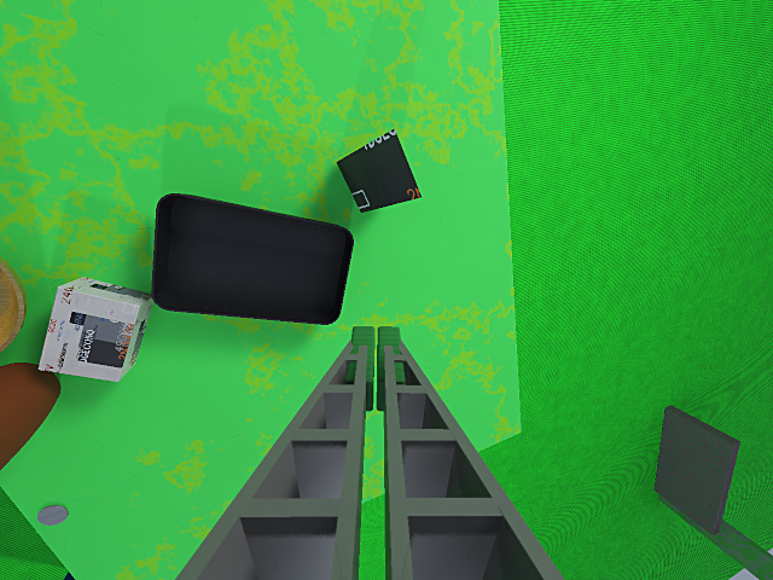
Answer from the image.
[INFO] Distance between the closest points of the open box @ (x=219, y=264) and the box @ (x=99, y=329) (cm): 1
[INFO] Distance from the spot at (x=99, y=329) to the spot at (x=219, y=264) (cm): 10
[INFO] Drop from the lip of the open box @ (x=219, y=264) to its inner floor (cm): 3
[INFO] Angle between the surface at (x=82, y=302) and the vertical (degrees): 90
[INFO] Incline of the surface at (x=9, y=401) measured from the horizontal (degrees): 86
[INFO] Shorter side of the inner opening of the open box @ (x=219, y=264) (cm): 9
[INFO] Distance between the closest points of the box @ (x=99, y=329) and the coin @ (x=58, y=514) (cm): 16
